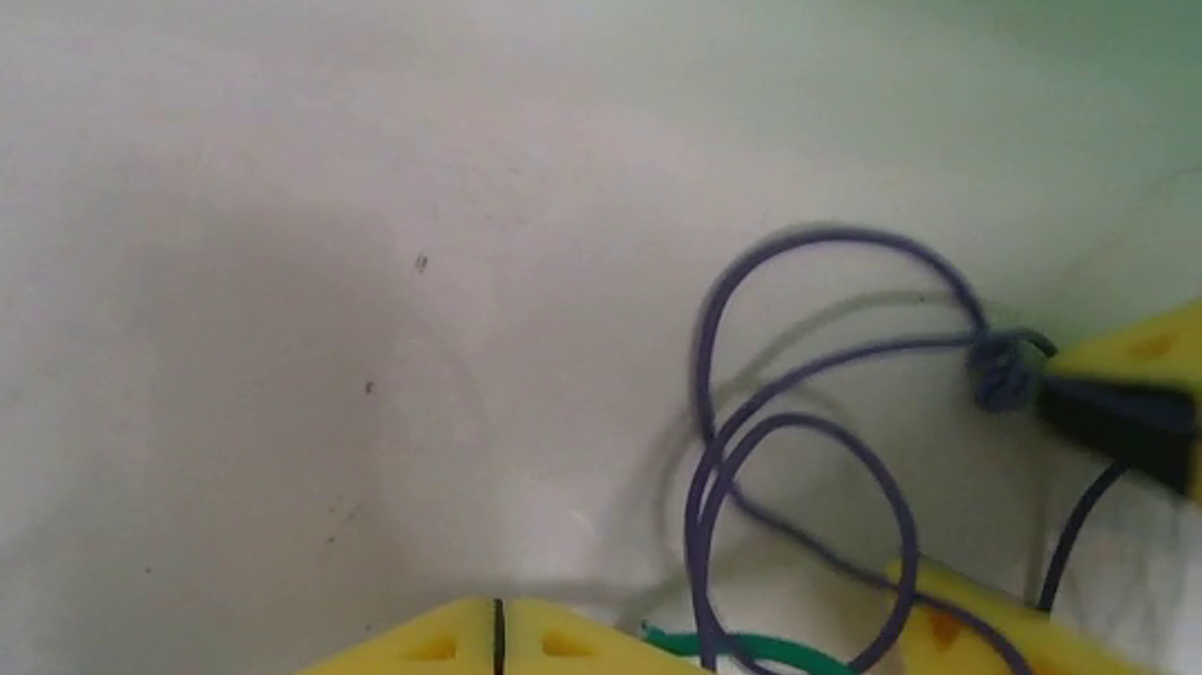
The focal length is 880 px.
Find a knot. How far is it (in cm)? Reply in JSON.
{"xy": [1006, 356], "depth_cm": 12.7}
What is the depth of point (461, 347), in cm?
10.8
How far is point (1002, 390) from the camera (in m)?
0.126
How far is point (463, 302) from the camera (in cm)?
10.7
